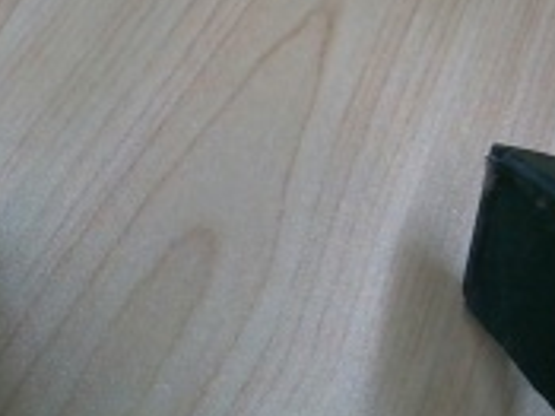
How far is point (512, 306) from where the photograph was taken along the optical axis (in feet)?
0.304

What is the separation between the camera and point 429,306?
109mm

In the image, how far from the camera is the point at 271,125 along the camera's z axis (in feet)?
0.384

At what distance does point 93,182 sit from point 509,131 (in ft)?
0.230

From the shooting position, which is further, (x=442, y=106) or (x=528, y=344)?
(x=442, y=106)

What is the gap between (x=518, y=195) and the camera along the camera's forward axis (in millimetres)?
90

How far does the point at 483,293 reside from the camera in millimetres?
104

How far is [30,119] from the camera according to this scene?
11.0 centimetres

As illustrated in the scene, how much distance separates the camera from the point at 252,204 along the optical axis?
0.111 metres

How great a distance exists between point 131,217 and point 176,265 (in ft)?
0.034

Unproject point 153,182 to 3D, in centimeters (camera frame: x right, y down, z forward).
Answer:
(-2.0, -0.4, 10.9)

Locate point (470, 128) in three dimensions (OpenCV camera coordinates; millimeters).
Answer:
(32, -13, 123)

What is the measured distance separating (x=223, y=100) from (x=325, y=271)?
0.111ft

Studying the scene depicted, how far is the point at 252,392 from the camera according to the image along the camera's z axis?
9.9 cm

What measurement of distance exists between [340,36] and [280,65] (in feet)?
0.042

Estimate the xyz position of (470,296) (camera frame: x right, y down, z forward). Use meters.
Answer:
(0.028, 0.013, 0.109)

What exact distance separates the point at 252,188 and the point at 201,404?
3.5 centimetres

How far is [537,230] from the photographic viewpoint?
3.41 inches

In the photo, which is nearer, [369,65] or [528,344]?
[528,344]

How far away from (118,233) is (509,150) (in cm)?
5.6

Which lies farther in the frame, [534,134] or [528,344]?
[534,134]
